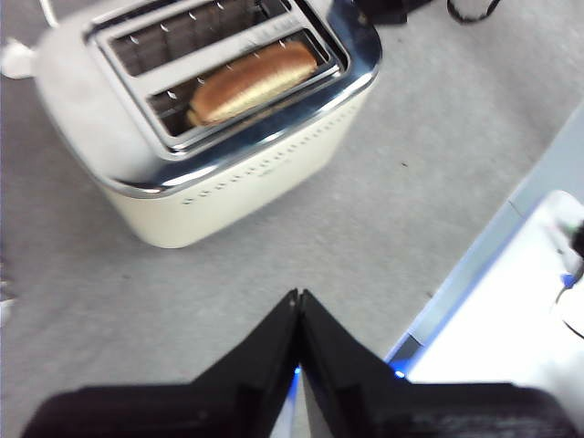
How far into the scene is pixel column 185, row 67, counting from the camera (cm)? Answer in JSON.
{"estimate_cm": 30.3}
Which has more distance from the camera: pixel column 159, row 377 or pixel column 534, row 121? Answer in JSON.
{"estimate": "pixel column 534, row 121"}
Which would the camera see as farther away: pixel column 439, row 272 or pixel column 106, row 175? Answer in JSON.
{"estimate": "pixel column 439, row 272"}
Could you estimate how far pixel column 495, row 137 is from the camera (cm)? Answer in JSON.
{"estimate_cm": 56.2}
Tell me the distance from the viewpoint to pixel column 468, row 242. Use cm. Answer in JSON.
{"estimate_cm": 50.9}
